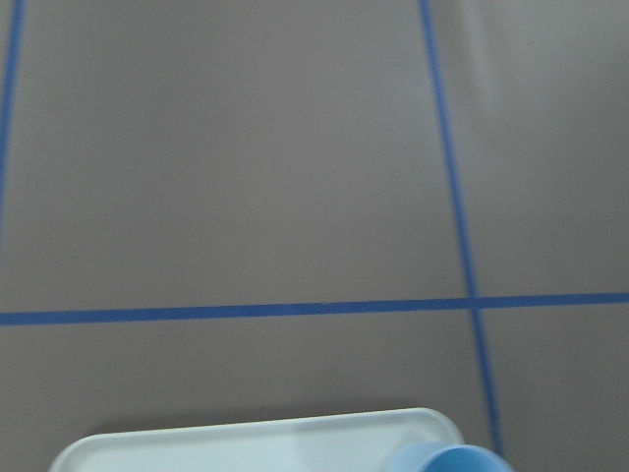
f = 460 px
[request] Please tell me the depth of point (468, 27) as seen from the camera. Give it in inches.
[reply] 19.3 in
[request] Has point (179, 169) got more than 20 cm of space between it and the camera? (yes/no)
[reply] yes
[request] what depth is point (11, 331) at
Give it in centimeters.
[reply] 34.9 cm
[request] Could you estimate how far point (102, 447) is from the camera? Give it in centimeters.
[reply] 33.5 cm
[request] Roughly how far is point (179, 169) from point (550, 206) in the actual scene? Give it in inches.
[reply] 13.9 in
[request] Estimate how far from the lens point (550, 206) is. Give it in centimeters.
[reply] 44.6 cm
